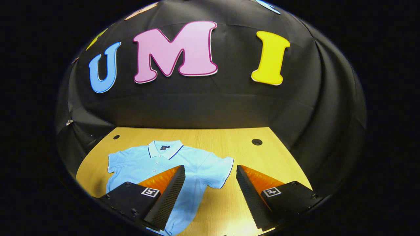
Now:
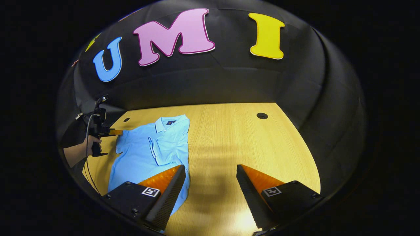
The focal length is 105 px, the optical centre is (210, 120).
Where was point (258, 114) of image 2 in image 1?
[253, 141]
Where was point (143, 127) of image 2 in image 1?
[135, 149]
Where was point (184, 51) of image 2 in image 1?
[185, 72]
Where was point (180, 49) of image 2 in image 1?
[180, 70]
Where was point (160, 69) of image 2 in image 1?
[157, 89]
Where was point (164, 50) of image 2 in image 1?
[163, 68]
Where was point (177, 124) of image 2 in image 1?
[172, 150]
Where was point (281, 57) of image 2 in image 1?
[280, 82]
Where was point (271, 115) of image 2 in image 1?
[265, 141]
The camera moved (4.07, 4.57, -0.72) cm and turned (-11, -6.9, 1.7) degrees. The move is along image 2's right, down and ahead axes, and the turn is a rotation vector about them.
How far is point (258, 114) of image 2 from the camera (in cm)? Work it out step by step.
In image 1: (253, 141)
Lens distortion: too large to triangulate
Estimated depth ≈ 46.8 cm
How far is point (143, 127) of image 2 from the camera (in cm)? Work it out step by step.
In image 1: (135, 149)
Lens distortion: too large to triangulate
Estimated depth ≈ 48.1 cm
